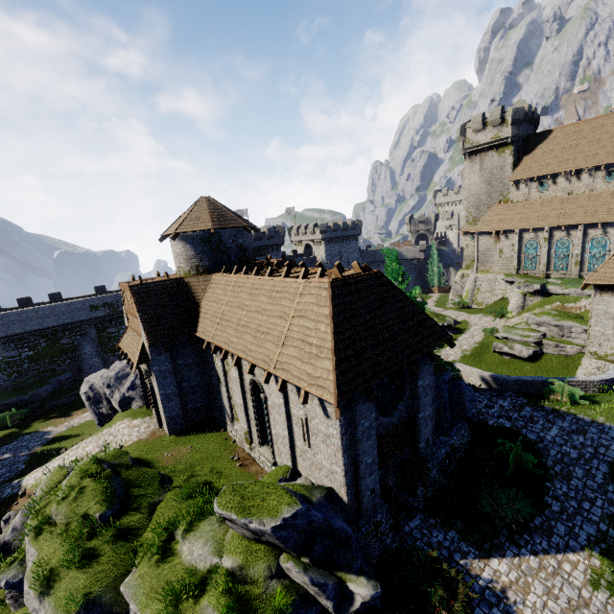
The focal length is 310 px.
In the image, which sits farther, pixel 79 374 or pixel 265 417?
pixel 79 374

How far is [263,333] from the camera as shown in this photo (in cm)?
1316

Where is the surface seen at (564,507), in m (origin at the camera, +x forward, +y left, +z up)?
(13.02, -10.92, -8.52)

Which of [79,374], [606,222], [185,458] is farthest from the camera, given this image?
[79,374]

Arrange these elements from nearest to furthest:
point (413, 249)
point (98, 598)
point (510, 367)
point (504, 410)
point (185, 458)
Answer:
point (98, 598), point (185, 458), point (504, 410), point (510, 367), point (413, 249)

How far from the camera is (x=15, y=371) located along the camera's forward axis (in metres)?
35.2

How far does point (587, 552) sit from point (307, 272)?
15.3m

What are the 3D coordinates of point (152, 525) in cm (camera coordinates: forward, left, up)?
(1207, 609, -858)

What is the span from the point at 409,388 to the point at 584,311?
25511mm

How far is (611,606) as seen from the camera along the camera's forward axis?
34.2 feet

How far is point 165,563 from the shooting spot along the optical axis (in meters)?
10.2

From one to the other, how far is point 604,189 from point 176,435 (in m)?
47.9

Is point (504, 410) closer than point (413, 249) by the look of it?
Yes

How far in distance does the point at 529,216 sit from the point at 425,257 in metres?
29.2

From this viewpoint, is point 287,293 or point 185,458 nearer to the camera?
point 287,293

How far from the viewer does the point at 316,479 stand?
12141 mm

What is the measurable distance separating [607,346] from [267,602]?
24884mm

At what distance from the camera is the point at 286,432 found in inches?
504

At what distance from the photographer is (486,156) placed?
136 feet

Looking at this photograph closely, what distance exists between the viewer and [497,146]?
40188 mm

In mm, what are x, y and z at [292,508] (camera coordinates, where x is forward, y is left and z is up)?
(9031, 437, -5941)

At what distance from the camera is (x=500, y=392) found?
19.6 m

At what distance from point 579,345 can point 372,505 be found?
23875mm
